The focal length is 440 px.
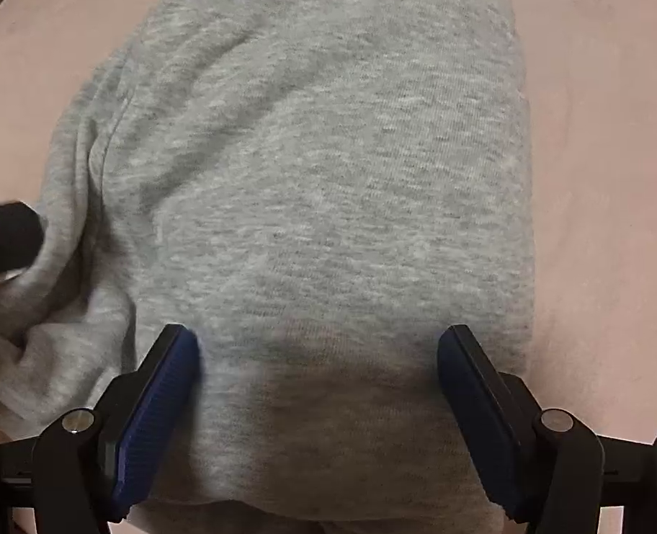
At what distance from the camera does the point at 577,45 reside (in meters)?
0.187

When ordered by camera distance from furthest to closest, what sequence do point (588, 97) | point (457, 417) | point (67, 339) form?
point (588, 97)
point (67, 339)
point (457, 417)

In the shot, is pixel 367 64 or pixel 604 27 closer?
pixel 367 64

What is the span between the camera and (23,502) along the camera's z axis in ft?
0.198

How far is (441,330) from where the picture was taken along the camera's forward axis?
115 mm

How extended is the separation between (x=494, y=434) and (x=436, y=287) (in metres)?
0.048

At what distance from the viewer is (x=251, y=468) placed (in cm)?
10.5

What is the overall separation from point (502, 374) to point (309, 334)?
1.92 inches

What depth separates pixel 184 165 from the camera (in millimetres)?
131

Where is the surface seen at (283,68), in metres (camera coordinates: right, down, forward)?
(-0.014, -0.063, 0.130)

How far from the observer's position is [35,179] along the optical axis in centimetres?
24.2

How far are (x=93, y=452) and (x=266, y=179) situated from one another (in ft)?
0.286

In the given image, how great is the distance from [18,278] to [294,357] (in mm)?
87

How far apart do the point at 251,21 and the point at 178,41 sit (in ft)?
0.087

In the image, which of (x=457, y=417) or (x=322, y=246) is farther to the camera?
(x=322, y=246)

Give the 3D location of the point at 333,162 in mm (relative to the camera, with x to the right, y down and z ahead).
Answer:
(2, -30, 124)

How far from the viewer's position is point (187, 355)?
0.108 metres

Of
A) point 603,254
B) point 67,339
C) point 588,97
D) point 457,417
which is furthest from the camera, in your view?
point 588,97

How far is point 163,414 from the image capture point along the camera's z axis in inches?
3.48

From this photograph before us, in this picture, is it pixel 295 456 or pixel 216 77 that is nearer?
pixel 295 456

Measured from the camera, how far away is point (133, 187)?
0.131 m

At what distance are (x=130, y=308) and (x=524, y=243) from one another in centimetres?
12.4

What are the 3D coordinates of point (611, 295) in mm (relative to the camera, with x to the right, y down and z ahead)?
(98, 12, 133)
